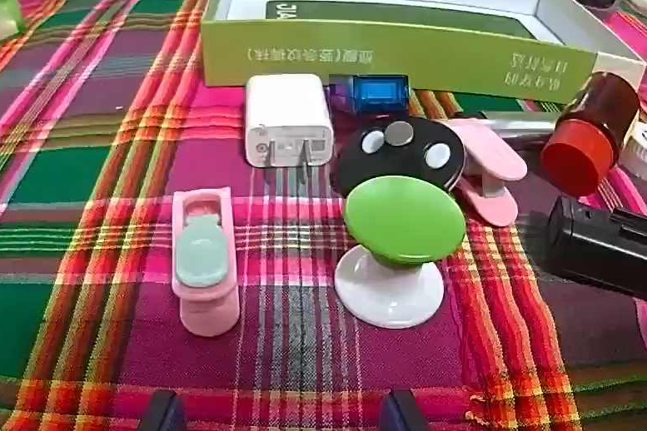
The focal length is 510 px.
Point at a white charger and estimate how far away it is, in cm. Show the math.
Location: (286, 119)
Opposite edges: (245, 121), (330, 121)
Apparent size = 330 − 245 = 85 px
Real size ≈ 3.2 cm
Depth = focal length × real size / apparent size = 510 × 3.2 / 85 = 19.2 cm
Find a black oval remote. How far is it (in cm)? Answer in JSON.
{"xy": [398, 152], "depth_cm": 17.4}
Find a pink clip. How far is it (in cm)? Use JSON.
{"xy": [490, 173], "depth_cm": 15.8}
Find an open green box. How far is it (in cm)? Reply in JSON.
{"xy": [390, 56], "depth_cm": 22.3}
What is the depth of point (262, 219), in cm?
17.5
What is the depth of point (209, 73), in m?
0.232
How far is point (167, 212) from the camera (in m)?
0.176
